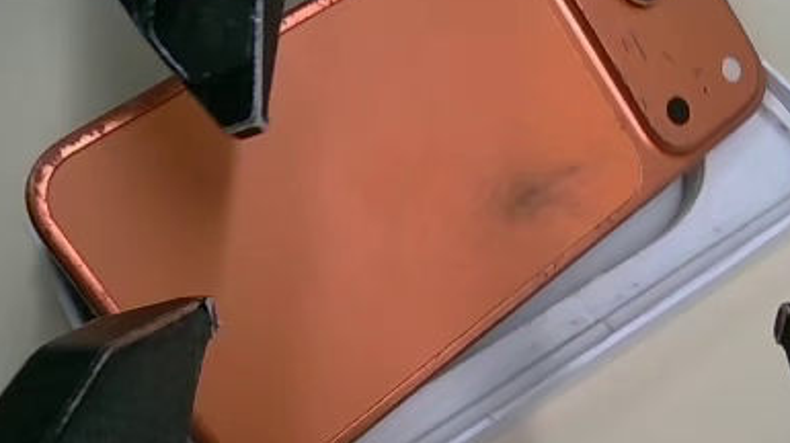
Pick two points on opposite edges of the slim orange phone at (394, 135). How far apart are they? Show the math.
Actual span ~ 7.6 cm
Edge pixels: (314, 1), (503, 316)
Span in pixels = sqrt((503 - 314)**2 + (316 - 1)**2) = 367 px
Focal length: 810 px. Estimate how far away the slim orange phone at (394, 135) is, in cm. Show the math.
Distance from the camera = focal length * actual span / span in pixels = 810 * 7.6 / 367 = 16.8 cm
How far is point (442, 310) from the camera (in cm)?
16.8
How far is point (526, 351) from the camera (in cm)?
17.7
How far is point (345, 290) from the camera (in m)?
0.161
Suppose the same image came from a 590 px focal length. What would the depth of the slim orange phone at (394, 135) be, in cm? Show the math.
Distance from the camera = focal length * actual span / span in pixels = 590 * 7.6 / 367 = 12.2 cm
